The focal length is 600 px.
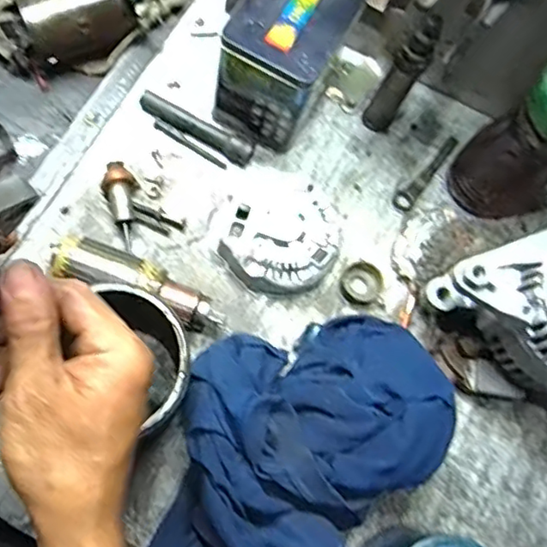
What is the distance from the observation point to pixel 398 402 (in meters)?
0.49

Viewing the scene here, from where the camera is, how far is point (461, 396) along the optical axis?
57.8cm

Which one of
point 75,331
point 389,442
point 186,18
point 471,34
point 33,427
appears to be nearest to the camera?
point 33,427

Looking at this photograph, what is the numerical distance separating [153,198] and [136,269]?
0.10 m

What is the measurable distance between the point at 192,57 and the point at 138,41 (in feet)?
0.20

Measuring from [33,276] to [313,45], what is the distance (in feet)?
1.15

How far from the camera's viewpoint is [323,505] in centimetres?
47.1

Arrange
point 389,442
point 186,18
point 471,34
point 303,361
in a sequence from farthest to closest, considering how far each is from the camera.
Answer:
1. point 186,18
2. point 471,34
3. point 303,361
4. point 389,442

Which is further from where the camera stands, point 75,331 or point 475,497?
point 475,497

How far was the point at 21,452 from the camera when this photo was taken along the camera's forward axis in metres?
0.25

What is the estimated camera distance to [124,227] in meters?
0.55

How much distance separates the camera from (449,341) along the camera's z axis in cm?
57.6

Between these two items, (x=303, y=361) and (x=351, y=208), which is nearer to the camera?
(x=303, y=361)

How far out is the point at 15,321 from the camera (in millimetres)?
259

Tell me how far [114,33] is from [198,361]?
1.222 ft

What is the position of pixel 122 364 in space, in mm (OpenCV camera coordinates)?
(-71, 43, 272)

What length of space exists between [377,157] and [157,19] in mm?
279

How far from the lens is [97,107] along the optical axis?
0.60m

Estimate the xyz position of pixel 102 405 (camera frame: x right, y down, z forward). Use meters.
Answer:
(-0.077, 0.059, 0.259)

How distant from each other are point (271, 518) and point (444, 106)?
0.45 metres

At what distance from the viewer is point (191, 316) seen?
51.6 cm

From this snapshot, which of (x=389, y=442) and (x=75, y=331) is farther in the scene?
(x=389, y=442)

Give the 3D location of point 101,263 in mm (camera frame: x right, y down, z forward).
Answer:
(-151, -9, 504)
